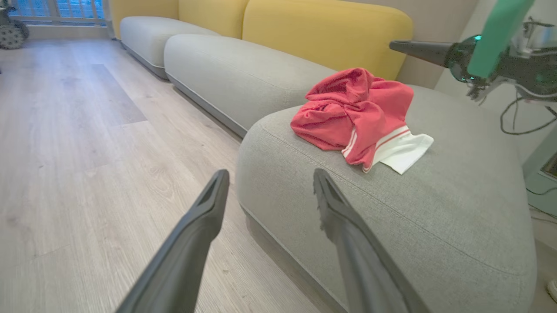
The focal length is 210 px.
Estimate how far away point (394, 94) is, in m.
0.409
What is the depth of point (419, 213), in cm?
30.3
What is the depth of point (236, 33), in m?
1.708
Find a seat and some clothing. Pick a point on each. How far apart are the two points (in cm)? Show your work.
Seat: pixel (434, 208), depth ≈ 30.5 cm
Clothing: pixel (352, 109), depth ≈ 37.9 cm
Offset in the image plane ≈ 18.6 cm
Depth offset = 37.9 − 30.5 = 7.4 cm
Total distance = √(offset in the image plane² + depth offset²) = √(18.6² + 7.4²) = 20.0 cm
